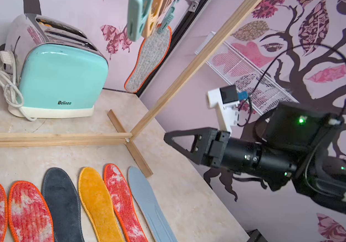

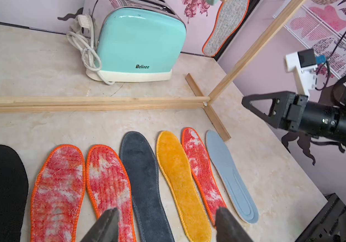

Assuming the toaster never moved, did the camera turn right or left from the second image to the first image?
right

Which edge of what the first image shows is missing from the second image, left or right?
right

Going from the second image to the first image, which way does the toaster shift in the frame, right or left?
left

